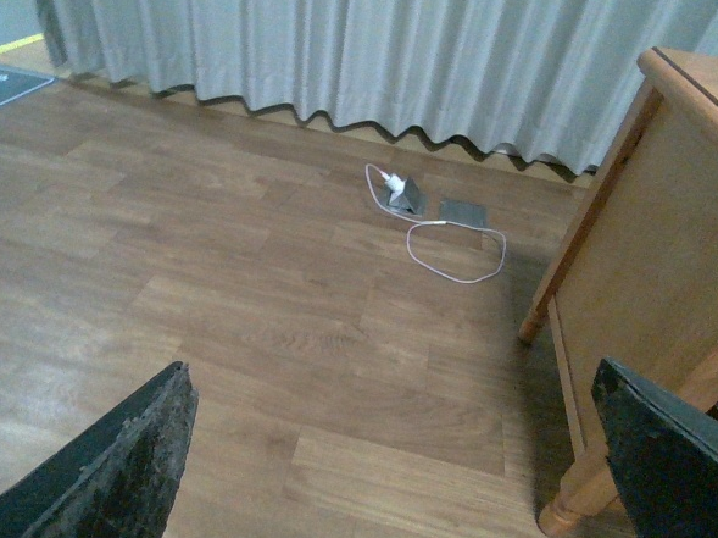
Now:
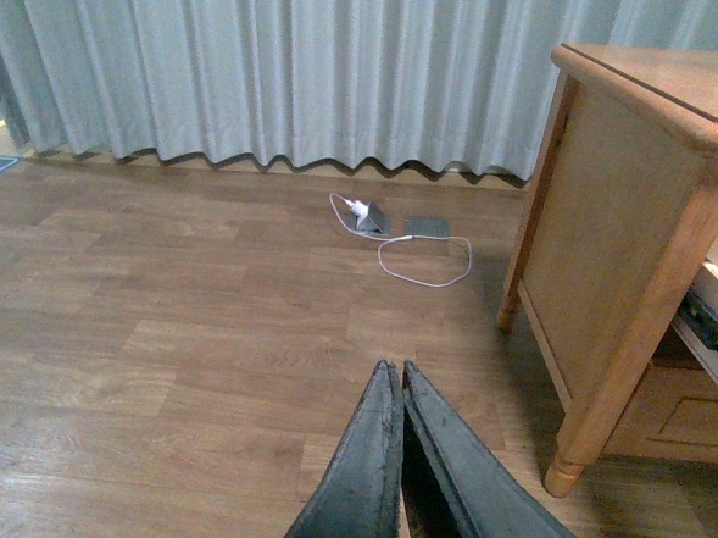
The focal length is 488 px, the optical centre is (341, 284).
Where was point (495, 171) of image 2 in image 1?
[546, 159]
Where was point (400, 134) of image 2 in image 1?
[451, 106]
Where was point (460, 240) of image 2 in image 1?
[495, 234]
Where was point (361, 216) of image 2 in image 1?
[396, 192]
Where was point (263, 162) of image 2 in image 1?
[303, 117]
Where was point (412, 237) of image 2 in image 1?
[446, 222]
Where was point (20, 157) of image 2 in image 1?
[56, 77]
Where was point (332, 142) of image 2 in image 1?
[377, 104]
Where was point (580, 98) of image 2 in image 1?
[661, 116]
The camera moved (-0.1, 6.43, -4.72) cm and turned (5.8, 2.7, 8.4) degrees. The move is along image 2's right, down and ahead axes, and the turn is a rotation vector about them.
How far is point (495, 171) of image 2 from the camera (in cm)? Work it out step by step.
In image 1: (546, 159)
Lens distortion: small
With the camera's turn undone = (546, 159) rotated by (-5.8, -2.7, -8.4) degrees = (499, 186)
Disparity in y = 186 - 171 = 15 px
Pixels from centre = 186 - 284 = -98 px
Depth = (focal length * move down - pixels from centre * move ahead) / disparity = (488 * 6.43 - (-98) * (-4.72)) / 15 = (3137.84 - 462.56) / 15 = 2675.28 / 15 = 178.4 cm
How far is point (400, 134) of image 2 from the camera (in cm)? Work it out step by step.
In image 1: (451, 106)
Lens distortion: small
With the camera's turn undone = (451, 106) rotated by (-5.8, -2.7, -8.4) degrees = (402, 149)
Disparity in y = 149 - 134 = 15 px
Pixels from centre = 149 - 284 = -135 px
Depth = (focal length * move down - pixels from centre * move ahead) / disparity = (488 * 6.43 - (-135) * (-4.72)) / 15 = (3137.84 - 637.2) / 15 = 2500.64 / 15 = 166.7 cm
